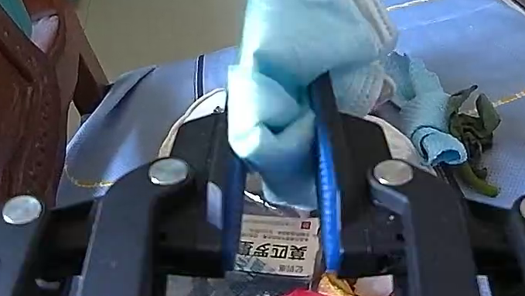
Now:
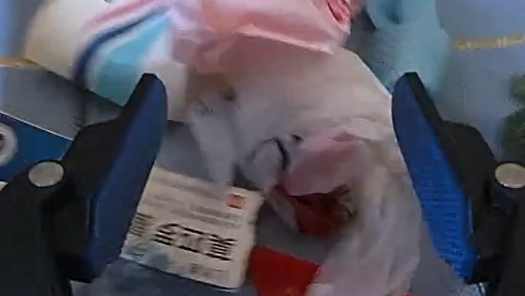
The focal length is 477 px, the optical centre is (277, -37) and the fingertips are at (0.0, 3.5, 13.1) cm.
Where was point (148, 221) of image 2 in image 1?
[249, 245]
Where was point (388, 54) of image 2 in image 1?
[410, 119]
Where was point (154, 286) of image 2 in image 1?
[254, 284]
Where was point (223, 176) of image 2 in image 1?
[295, 212]
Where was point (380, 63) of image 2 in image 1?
[397, 127]
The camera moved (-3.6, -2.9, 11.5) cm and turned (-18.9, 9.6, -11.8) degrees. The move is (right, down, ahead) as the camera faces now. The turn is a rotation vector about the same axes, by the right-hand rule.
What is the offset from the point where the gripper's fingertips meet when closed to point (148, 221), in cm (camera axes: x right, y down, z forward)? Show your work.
Match in image 1: (249, 245)
Lens distortion: too large to triangulate
Depth ≈ 15.5 cm
Right of the camera ≈ -4.8 cm
Down from the camera ≈ 9.6 cm
Offset = (right, down, depth) - fingertips = (-4.8, 9.6, 15.5) - (0.0, 3.5, 13.1) = (-4.8, 6.1, 2.4) cm
Would closing now pinch that exact spot? no
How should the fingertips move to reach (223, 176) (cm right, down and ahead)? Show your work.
Match in image 1: (295, 212)
Lens distortion: too large to triangulate
Depth ≈ 16.9 cm
Right of the camera ≈ -2.1 cm
Down from the camera ≈ 8.1 cm
Offset = (right, down, depth) - fingertips = (-2.1, 8.1, 16.9) - (0.0, 3.5, 13.1) = (-2.1, 4.6, 3.8) cm
Would closing now pinch that exact spot? no
